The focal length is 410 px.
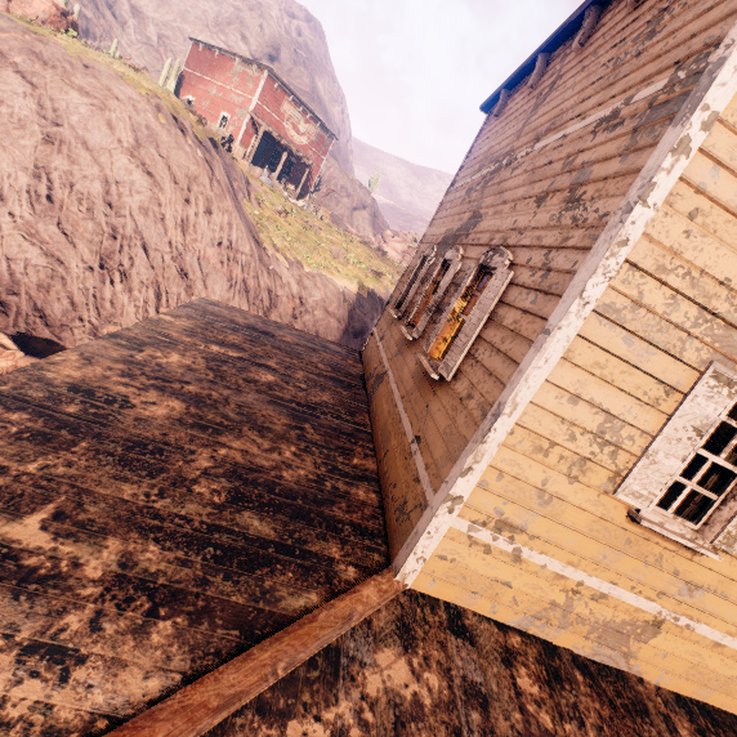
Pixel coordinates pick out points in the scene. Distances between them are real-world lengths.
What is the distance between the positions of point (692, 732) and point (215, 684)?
4.63 meters

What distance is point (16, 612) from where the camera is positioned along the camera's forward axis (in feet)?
8.06

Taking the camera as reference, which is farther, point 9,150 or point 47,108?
point 47,108

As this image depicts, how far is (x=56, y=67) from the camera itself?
13841 mm

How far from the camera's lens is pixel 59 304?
12227 mm

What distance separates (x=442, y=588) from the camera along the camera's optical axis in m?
3.90

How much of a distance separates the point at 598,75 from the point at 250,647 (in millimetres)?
6531

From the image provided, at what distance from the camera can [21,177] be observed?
12.4 meters

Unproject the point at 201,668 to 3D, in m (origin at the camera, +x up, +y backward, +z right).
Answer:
(-1.81, -2.56, -1.01)

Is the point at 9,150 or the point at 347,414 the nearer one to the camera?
the point at 347,414

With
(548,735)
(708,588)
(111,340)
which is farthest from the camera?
(111,340)

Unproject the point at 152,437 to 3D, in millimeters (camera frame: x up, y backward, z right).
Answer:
(-726, -4428, -2302)

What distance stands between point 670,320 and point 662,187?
101 centimetres

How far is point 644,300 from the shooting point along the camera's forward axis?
3168 millimetres

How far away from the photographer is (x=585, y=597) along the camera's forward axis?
4022 mm

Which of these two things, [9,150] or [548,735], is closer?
[548,735]

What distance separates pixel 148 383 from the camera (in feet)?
17.9

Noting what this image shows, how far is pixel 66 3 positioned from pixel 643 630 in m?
34.7

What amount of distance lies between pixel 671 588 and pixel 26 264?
15973 mm

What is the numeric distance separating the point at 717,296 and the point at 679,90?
5.24 ft

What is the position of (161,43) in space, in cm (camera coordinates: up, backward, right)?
(4148, -5099, -2632)

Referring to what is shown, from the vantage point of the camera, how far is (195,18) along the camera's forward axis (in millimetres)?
54087

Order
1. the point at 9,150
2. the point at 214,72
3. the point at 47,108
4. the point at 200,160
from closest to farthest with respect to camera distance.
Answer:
the point at 9,150
the point at 47,108
the point at 200,160
the point at 214,72
